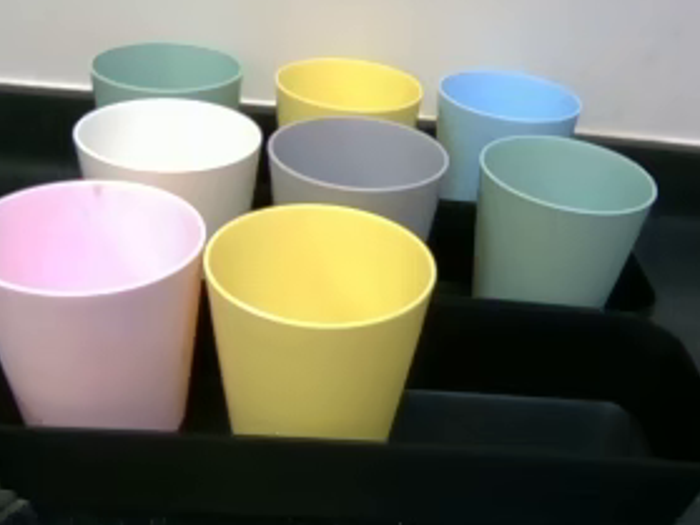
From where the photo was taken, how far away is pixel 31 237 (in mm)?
293

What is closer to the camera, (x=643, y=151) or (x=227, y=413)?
(x=227, y=413)

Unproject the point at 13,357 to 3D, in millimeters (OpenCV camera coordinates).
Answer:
(-109, 31, 268)

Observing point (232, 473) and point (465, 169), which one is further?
point (465, 169)

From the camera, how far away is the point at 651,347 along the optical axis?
0.344 metres

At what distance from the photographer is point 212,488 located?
0.924ft

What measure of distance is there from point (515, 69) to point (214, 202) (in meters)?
0.237

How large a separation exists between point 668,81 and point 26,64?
393 millimetres

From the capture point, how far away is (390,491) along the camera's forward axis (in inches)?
11.11

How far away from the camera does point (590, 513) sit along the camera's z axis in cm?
28.9

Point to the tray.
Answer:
[563,445]

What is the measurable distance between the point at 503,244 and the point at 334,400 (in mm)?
127

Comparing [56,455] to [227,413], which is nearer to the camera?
[56,455]

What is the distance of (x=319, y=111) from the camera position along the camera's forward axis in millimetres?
419

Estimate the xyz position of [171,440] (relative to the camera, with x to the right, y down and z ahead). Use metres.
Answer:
(-0.058, 0.059, 0.267)

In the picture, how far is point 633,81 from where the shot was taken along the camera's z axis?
496mm

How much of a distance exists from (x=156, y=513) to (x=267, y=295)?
89mm

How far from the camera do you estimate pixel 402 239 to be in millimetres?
297
